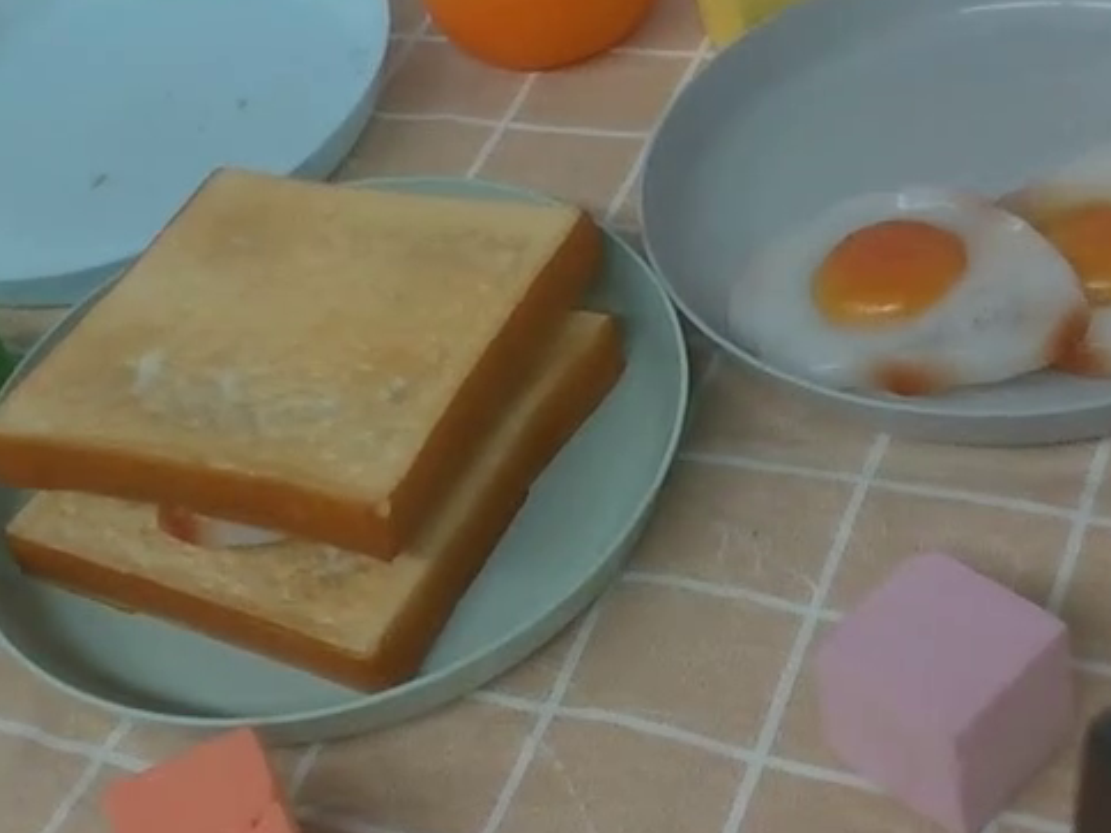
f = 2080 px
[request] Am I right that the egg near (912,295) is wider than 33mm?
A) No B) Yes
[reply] B
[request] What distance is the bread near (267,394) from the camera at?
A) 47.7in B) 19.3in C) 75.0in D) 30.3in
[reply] B
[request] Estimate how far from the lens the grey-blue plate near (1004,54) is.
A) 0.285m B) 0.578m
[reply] B
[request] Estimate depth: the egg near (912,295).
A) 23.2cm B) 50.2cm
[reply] B
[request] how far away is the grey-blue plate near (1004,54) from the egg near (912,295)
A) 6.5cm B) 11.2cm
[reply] B
